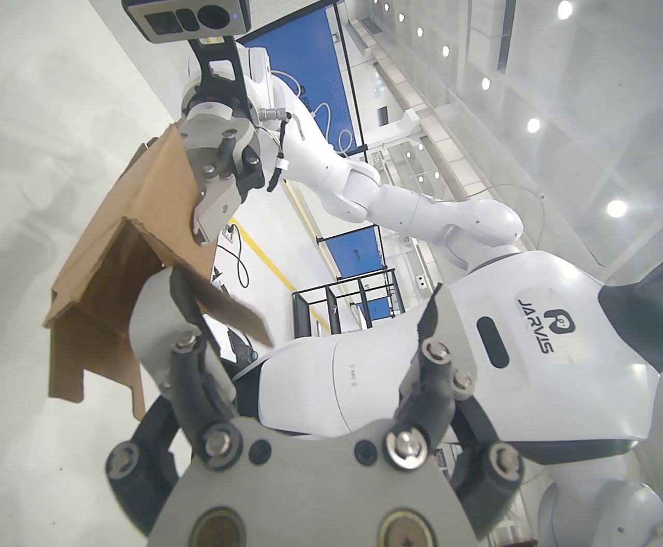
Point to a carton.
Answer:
(104, 270)

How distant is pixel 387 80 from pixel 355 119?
12.193ft

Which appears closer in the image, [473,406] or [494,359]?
[473,406]

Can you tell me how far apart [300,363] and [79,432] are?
0.359 meters

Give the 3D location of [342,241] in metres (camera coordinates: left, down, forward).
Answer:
(-0.464, -0.676, 4.586)

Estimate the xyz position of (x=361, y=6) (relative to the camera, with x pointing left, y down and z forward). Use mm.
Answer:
(-987, -6028, 5083)

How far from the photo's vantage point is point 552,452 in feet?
0.921

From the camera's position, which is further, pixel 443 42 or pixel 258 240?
pixel 443 42

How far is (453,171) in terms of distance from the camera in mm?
4950

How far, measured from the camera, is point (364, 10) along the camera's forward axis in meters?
5.143

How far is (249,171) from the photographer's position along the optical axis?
0.181 meters

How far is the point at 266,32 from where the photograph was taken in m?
2.177

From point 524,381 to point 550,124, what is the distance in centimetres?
477.8

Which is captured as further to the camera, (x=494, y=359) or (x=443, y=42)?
(x=443, y=42)

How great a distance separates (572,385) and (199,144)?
443mm

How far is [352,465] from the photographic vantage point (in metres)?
0.054

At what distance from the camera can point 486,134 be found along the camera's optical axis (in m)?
4.326

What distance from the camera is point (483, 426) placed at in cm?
6.8
